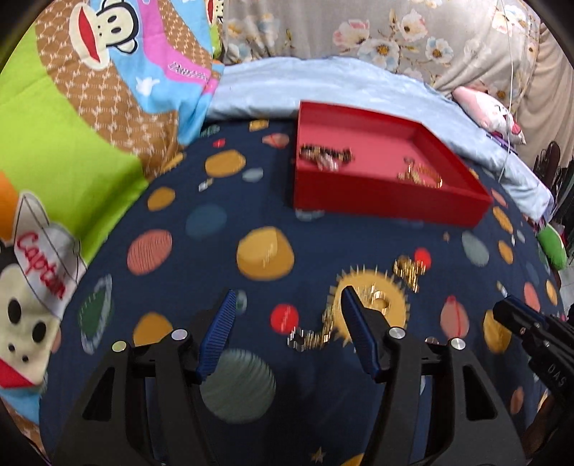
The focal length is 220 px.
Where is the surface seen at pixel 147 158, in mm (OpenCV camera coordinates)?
(-190, -102, 245)

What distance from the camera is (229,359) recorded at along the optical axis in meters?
0.121

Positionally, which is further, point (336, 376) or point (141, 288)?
point (141, 288)

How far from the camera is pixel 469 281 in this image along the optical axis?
0.161 m

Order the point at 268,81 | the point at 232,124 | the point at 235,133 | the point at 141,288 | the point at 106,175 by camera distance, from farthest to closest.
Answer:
the point at 268,81
the point at 232,124
the point at 235,133
the point at 106,175
the point at 141,288

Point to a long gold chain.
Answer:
[330, 323]

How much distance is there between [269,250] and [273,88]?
1.412 feet

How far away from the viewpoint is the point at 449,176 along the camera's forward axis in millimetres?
262

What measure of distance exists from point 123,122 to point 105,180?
122 mm

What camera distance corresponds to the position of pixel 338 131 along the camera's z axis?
35.5 cm

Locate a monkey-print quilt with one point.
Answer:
(72,118)

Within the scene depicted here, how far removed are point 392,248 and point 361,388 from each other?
4.96 inches

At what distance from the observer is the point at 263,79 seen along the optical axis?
51.4 cm

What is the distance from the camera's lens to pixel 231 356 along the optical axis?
0.122 meters

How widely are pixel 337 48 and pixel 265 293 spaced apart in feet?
3.898

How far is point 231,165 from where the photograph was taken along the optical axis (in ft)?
0.877

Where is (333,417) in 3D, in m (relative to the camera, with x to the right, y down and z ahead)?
(0.028, 0.113, 0.097)

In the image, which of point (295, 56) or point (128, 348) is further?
point (295, 56)

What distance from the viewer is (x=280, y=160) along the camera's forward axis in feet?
0.909
